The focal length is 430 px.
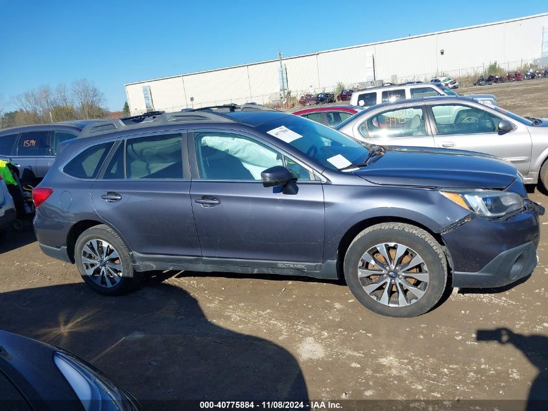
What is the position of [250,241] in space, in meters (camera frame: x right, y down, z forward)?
(-0.22, 0.33, 3.95)

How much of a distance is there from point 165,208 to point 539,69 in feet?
205

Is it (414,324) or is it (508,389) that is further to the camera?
(414,324)

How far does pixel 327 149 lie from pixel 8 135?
7408 millimetres

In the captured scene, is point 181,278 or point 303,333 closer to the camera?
point 303,333

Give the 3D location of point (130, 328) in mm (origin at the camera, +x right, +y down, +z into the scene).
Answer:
(-1335, 1142, 4008)

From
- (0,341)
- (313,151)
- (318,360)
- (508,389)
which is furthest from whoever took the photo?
(313,151)

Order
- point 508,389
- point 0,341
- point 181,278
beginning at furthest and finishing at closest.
point 181,278
point 508,389
point 0,341

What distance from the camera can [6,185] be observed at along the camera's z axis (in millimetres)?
7301

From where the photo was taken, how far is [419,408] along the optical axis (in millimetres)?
2658

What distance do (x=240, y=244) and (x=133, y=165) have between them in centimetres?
148

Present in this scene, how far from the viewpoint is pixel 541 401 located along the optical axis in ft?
8.53

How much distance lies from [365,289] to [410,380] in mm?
900

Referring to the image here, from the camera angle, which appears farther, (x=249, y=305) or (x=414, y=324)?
(x=249, y=305)

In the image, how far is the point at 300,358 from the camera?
129 inches

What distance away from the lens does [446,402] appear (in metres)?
2.69

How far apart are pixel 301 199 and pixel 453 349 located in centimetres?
165

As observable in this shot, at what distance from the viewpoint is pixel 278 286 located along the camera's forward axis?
4535mm

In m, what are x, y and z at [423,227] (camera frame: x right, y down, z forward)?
(1.21, 0.18, 3.52)

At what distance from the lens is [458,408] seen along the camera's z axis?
2629 millimetres

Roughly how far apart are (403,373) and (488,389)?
528 mm

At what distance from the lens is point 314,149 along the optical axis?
4086 mm

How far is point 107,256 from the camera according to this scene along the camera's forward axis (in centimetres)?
460
